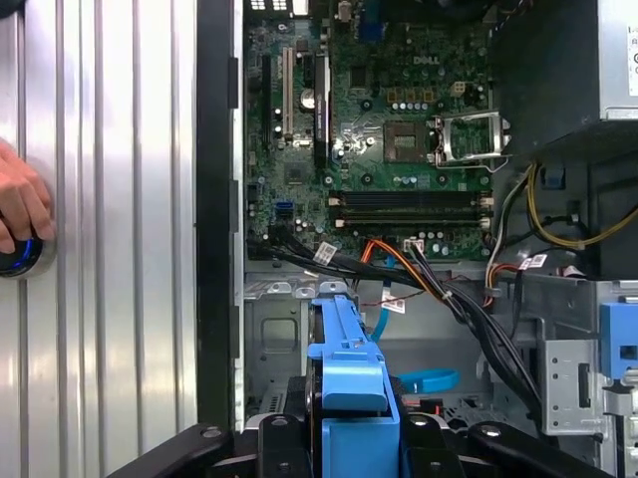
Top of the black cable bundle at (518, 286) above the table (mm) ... 87
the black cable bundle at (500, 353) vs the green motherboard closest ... black cable bundle
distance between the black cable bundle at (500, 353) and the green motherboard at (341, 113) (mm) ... 265
